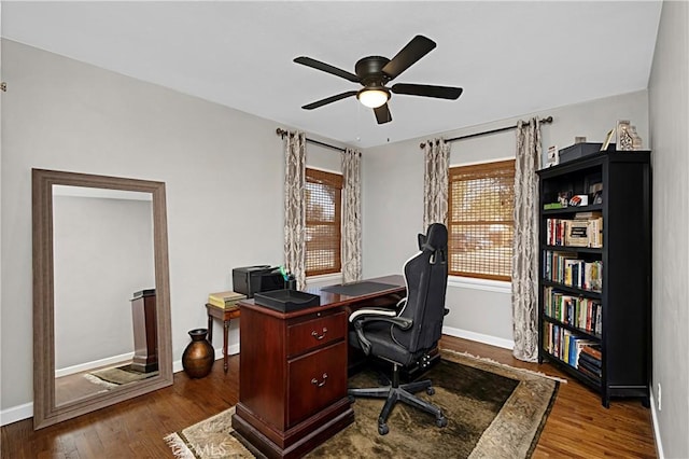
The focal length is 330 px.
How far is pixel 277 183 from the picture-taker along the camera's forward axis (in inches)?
161

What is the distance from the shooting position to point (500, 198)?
3992 mm

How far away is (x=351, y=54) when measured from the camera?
2469 mm

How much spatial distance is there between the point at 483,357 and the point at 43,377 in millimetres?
3861

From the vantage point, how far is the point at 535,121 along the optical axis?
3.58 metres

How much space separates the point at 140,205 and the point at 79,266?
674 mm

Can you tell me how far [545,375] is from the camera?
3125 millimetres

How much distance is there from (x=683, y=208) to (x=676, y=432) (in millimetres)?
1015

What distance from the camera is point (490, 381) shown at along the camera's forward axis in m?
2.97

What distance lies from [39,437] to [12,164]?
1.86m

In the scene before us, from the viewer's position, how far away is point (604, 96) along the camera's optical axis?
3.24m

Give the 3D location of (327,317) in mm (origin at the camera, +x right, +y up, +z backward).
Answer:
(-112, -589, -2219)

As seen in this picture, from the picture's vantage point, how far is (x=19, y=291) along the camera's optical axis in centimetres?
235

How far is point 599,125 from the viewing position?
3.30 m

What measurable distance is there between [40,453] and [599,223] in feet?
14.2

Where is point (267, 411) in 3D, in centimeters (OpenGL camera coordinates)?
(-47, -112, -204)

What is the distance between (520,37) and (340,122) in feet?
7.33

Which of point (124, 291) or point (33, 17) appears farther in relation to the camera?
point (124, 291)

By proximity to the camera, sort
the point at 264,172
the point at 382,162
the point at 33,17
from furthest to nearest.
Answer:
the point at 382,162 > the point at 264,172 > the point at 33,17

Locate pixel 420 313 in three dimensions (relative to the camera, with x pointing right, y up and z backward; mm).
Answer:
(509, -560, -2219)

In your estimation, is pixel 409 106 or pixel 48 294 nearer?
pixel 48 294

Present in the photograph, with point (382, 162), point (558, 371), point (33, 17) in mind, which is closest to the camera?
point (33, 17)
